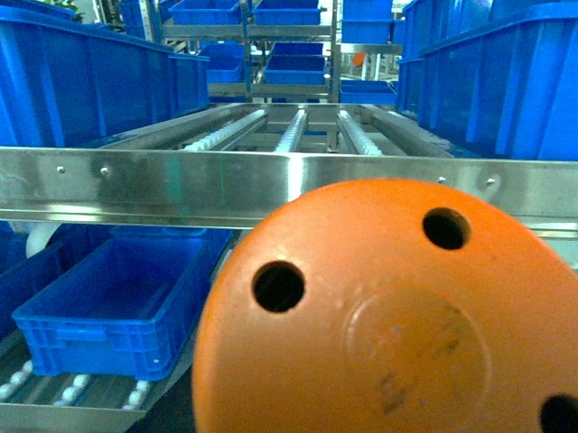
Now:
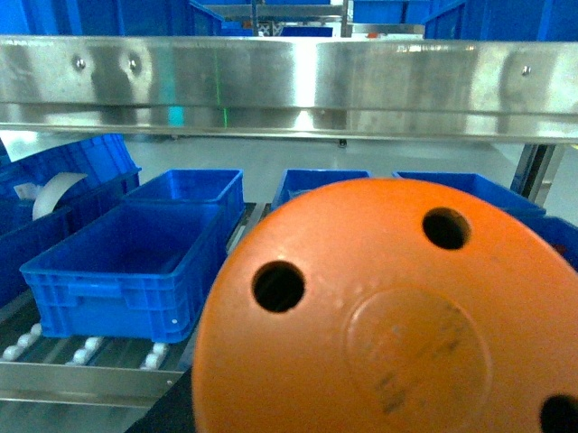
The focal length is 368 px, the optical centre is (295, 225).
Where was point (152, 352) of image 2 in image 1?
[135, 389]
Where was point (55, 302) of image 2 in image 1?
[45, 344]
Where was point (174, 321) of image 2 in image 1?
[156, 361]
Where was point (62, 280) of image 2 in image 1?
[52, 325]
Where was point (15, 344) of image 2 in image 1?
[8, 382]
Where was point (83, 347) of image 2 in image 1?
[72, 385]
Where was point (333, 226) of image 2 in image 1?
moved
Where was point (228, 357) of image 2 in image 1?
moved
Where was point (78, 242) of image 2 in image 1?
[68, 281]
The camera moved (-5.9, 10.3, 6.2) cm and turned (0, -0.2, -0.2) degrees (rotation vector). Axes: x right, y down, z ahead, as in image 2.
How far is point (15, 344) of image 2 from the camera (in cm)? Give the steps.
Same point in image 1: (8, 382)
Lens distortion: small
With the camera's turn undone = (8, 382) rotated by (0, 0.2, 0.2) degrees = (10, 381)
Disparity in y = 381 − 344 = 37 px
Pixels from centre = 381 − 225 = 156 px
Depth = (focal length × move down − pixels from centre × move ahead) / disparity = (368 × 10.3 − 156 × 6.2) / 37 = (3790.4 − 967.2) / 37 = 2823.2 / 37 = 76.3 cm
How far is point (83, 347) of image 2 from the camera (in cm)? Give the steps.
Same point in image 1: (72, 385)
Lens distortion: small
With the camera's turn undone = (72, 385) rotated by (0, 0.2, 0.2) degrees = (73, 384)
Disparity in y = 384 − 347 = 37 px
Pixels from centre = 384 − 225 = 159 px
Depth = (focal length × move down − pixels from centre × move ahead) / disparity = (368 × 10.3 − 159 × 6.2) / 37 = (3790.4 − 985.8) / 37 = 2804.6 / 37 = 75.8 cm
